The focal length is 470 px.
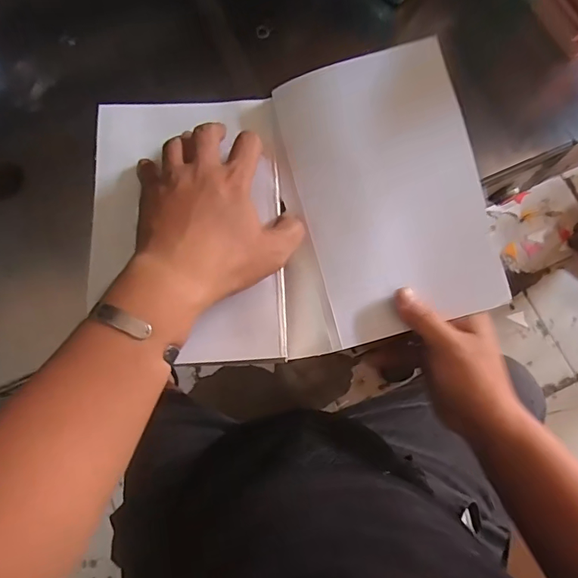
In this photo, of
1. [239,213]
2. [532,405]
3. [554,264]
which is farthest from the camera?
[554,264]

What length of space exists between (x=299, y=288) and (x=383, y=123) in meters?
0.15

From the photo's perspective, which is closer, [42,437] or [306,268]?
[42,437]

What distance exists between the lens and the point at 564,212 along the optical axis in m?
1.27

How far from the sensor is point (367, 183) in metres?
0.39

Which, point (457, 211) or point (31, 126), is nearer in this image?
point (457, 211)

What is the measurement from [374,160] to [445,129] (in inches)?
2.42

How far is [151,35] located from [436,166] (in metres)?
0.32

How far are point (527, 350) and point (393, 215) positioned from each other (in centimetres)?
94.7

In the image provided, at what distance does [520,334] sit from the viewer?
1164 millimetres

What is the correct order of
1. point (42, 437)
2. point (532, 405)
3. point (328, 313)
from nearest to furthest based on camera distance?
point (42, 437) → point (328, 313) → point (532, 405)

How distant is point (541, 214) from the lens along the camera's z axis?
1224 millimetres

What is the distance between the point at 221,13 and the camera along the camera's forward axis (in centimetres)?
47.9

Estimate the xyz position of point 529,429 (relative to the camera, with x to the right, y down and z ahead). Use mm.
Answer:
(179, 104, 346)

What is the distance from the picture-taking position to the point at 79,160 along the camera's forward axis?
437mm

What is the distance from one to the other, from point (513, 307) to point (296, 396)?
0.60 m

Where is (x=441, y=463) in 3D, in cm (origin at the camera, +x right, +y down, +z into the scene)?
(16.3, 18.6, 49.6)

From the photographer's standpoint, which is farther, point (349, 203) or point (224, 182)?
point (349, 203)

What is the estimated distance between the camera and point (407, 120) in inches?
15.13

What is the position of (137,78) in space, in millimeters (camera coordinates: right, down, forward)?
(-152, -211, 465)

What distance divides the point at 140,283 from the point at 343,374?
0.90m

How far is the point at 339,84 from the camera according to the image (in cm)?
38.6

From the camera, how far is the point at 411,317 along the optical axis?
36.8cm
